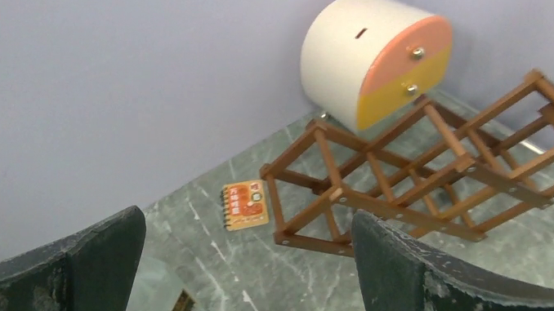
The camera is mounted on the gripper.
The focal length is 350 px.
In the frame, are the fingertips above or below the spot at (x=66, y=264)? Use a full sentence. The fingertips appear above the spot at (x=66, y=264) in the frame.
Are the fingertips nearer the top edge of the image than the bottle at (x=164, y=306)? Yes.
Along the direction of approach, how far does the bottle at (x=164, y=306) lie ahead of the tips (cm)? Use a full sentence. In the pointing direction, the distance still to close between the jaws and the bottle at (x=164, y=306) is 7 cm.
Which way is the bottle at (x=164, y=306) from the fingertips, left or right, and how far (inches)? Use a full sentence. The lateral offset of the bottle at (x=164, y=306) from the gripper fingertips is 5 in to the left.
